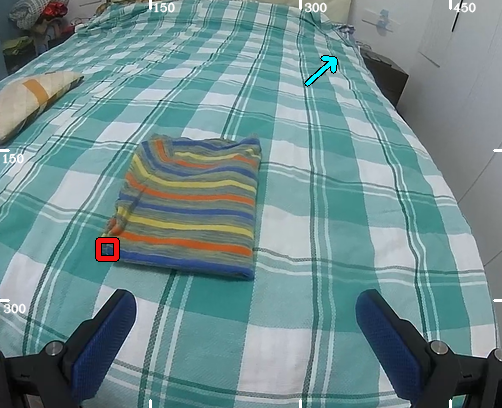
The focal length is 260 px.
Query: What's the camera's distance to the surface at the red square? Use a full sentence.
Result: The estimated depth of the surface at the red square from the camera is 27.4 cm.
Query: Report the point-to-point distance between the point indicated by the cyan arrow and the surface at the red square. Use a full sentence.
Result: From the point indicated by the cyan arrow to the surface at the red square it is 122.3 cm.
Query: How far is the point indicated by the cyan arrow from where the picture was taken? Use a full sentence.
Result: The z-distance from the camera to the point indicated by the cyan arrow is 106.3 cm.
